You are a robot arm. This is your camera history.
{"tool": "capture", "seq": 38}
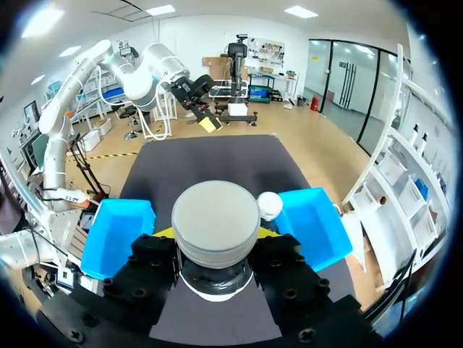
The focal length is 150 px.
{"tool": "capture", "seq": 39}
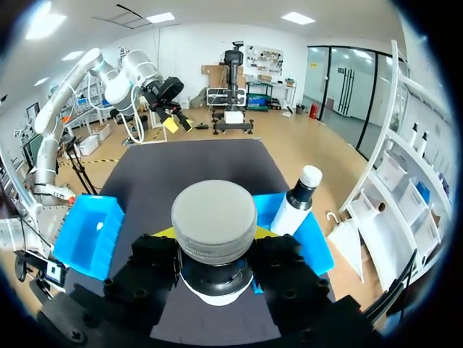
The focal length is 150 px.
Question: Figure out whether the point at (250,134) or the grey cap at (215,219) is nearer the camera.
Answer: grey cap at (215,219)

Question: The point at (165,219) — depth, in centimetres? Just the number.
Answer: 38.2

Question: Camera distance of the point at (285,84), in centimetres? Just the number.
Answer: 368.2

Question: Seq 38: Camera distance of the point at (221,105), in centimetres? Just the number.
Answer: 273.9

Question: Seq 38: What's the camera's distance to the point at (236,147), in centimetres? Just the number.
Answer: 67.1

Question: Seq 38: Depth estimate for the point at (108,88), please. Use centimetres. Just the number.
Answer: 288.6

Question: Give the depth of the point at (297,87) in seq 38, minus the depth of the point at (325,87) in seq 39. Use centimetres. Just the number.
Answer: 101.0

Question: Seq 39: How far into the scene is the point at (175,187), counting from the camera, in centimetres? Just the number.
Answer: 48.1

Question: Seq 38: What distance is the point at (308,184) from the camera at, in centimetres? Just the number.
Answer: 50.7

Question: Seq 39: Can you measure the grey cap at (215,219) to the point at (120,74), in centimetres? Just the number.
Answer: 58.2

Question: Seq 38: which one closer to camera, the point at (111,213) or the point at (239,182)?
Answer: point at (111,213)

